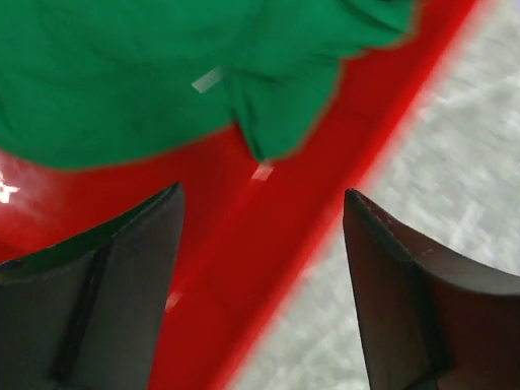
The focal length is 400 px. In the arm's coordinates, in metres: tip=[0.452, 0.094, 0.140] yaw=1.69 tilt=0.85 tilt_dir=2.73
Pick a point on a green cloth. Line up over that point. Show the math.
Green cloth: at (98, 9)
Going straight down, the gripper lands at: (177, 148)
Offset right in the image ~ -0.044 m
Offset up in the image ~ 0.075 m
Image right, in the arm's axes = (cos(yaw), sin(yaw)) = (cos(1.69), sin(1.69)) = (-0.119, 0.993)
Image up, in the arm's axes = (-sin(yaw), cos(yaw)) = (-0.993, -0.119)
Move = offset right * image right + offset up * image up = -0.044 * (-0.119, 0.993) + 0.075 * (-0.993, -0.119) = (-0.069, -0.053) m
Target = tip + move = (0.452, 0.094) + (-0.069, -0.053) = (0.383, 0.041) m
Length of the move = sqrt((-0.069)**2 + (-0.053)**2) = 0.087 m
Lined up already (within 0.02 m)? 0.087 >= 0.02, so no
